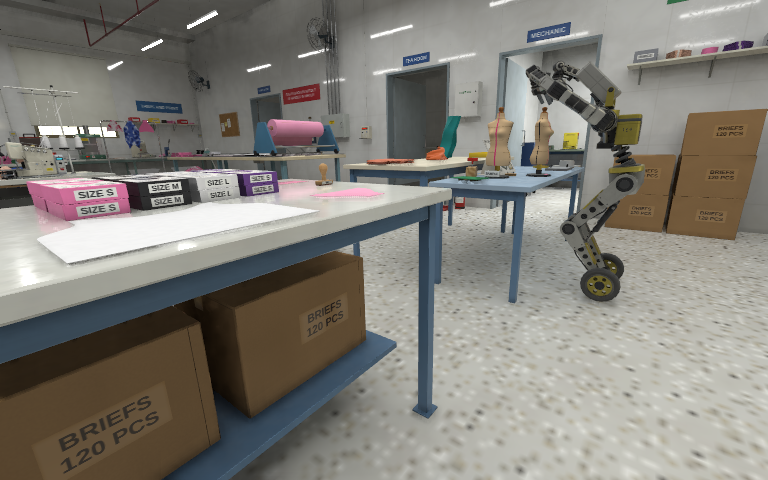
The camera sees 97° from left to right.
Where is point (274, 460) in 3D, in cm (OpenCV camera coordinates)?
(-34.6, 69.7, 107.9)

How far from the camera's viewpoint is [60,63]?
24.639 ft

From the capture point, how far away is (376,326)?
1.871 meters

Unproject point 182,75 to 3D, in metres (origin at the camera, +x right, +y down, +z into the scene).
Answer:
(-5.579, -4.554, 9.449)

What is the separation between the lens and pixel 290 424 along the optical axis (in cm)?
93.4

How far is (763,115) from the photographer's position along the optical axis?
301.0cm

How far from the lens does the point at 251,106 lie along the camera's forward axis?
27.233 feet

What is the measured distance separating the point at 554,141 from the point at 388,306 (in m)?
6.945

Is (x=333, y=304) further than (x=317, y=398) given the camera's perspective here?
Yes

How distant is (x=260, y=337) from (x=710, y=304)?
253.9 cm

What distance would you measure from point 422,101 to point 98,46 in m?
7.711

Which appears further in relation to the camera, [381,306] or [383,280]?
[383,280]

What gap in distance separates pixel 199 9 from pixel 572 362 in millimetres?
9549

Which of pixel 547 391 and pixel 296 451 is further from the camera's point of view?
pixel 547 391

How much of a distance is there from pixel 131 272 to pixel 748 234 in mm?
5094

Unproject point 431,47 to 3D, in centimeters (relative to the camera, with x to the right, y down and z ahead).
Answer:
(72.8, -295.0, 523.0)

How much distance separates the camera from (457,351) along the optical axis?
162.8cm

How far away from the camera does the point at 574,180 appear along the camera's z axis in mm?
3248

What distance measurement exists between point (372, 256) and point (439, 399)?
1.838 meters

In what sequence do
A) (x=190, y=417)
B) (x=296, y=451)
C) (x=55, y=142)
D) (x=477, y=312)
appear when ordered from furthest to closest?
(x=55, y=142) → (x=477, y=312) → (x=296, y=451) → (x=190, y=417)

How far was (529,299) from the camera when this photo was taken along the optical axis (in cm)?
215.4

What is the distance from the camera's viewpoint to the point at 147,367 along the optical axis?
72.1cm

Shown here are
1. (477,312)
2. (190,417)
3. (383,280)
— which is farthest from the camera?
(383,280)
